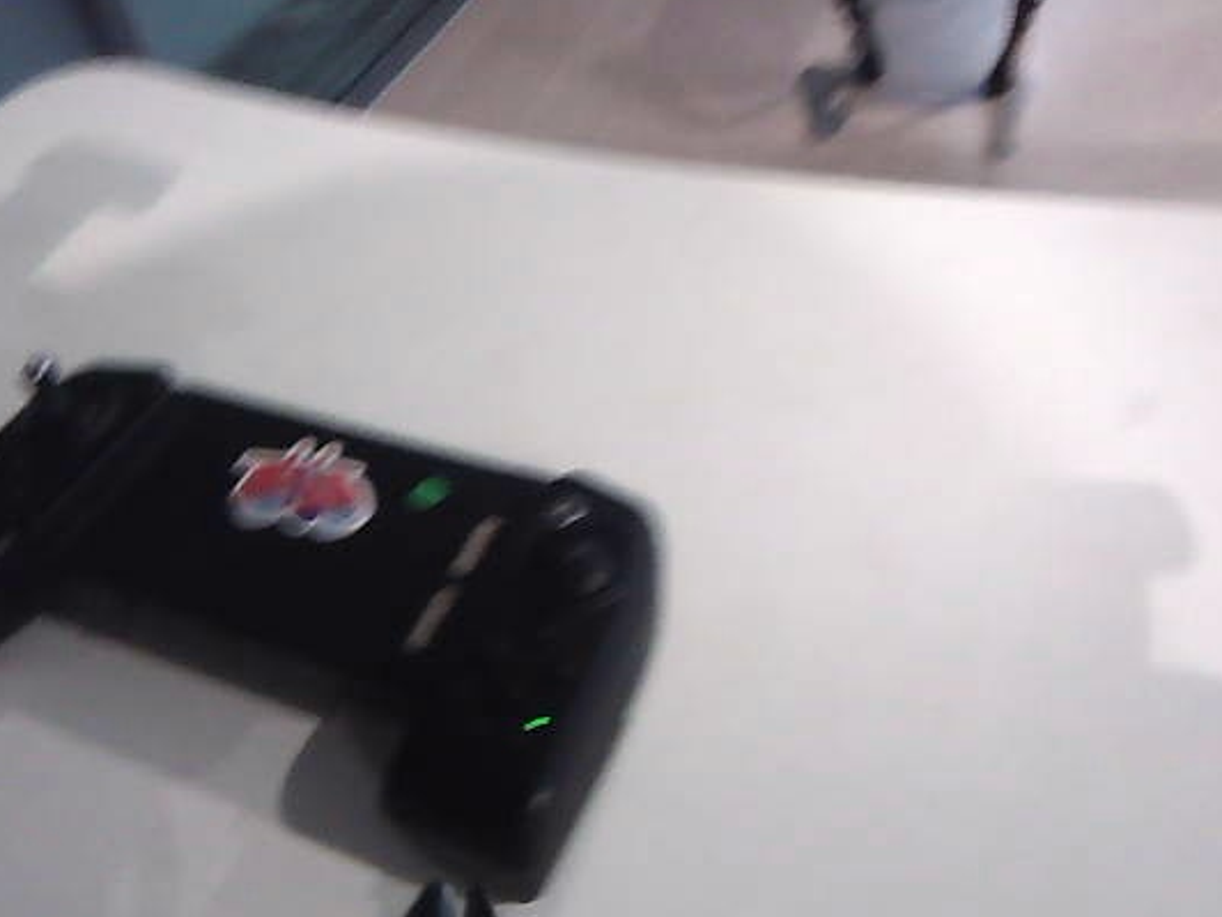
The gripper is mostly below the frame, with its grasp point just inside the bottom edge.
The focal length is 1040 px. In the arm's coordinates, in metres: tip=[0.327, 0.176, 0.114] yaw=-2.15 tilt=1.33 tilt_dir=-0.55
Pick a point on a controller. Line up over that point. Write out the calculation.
Controller: pixel (483, 594)
Where the gripper would land: below the picture
Error right in the picture ≈ -0.026 m
Error up in the picture ≈ 0.131 m
Picture right, in the arm's axes = (cos(yaw), sin(yaw)) = (cos(-2.15), sin(-2.15)) = (-0.547, -0.837)
Picture up, in the arm's axes = (-sin(yaw), cos(yaw)) = (0.837, -0.547)
Move = error right · picture right + error up · picture up = -0.026 · (-0.547, -0.837) + 0.131 · (0.837, -0.547) = (0.124, -0.050) m
New position = tip + move = (0.327, 0.176) + (0.124, -0.050) = (0.451, 0.126) m
Length of the move = √(0.124² + (-0.050)²) = 0.134 m
Lined up before the move (within 0.02 m)? 0.134 ≥ 0.02, so no
